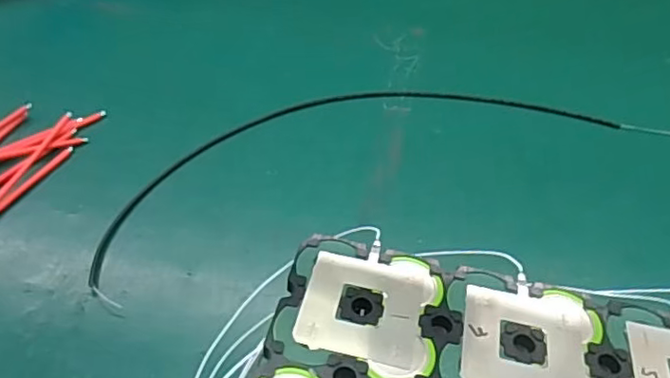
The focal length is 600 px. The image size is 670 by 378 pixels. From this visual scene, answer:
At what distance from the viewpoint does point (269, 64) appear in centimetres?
68.4

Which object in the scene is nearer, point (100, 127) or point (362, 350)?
point (362, 350)

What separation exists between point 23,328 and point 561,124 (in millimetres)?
514

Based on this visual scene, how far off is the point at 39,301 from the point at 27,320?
1.7cm

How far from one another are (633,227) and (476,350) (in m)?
0.343

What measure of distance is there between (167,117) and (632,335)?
47.7 cm

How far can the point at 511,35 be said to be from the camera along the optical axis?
0.739m

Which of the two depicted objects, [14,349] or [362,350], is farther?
[14,349]

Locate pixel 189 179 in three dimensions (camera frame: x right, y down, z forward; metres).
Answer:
(-0.131, -0.009, 0.542)

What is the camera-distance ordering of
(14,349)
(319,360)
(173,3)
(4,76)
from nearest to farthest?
(319,360)
(14,349)
(4,76)
(173,3)

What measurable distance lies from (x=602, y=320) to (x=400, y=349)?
0.301 ft

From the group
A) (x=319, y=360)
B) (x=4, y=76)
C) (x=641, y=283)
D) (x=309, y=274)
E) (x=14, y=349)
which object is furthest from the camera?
(x=4, y=76)

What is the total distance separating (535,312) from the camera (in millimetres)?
261

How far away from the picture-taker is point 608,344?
254mm

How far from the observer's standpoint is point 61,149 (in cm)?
55.3

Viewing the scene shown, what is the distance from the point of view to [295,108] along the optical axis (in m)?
0.626

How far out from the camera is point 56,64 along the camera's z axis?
26.28 inches

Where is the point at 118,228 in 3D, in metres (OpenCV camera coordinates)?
(-0.177, 0.032, 0.493)

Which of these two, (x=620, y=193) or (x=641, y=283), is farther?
(x=620, y=193)

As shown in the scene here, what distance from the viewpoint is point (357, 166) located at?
556mm

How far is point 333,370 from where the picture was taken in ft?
0.771

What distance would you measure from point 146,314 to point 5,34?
0.449 metres

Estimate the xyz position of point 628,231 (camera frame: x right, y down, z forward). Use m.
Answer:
(0.252, 0.036, 0.520)
